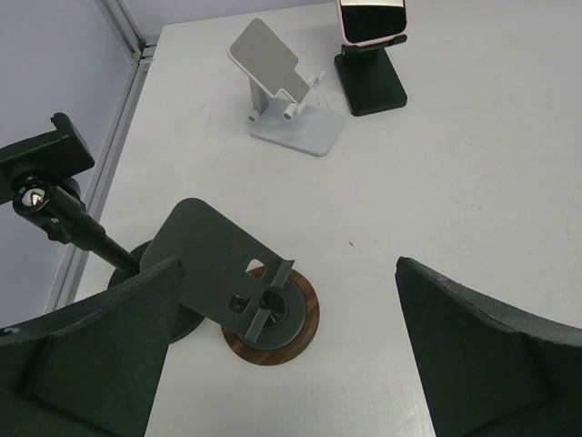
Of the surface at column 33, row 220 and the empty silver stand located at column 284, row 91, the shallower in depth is the surface at column 33, row 220.
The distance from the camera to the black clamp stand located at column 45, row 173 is 23.4 centimeters.
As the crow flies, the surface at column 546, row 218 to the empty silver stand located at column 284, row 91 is 29.0 centimeters.
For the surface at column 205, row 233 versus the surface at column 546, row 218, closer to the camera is the surface at column 205, row 233.
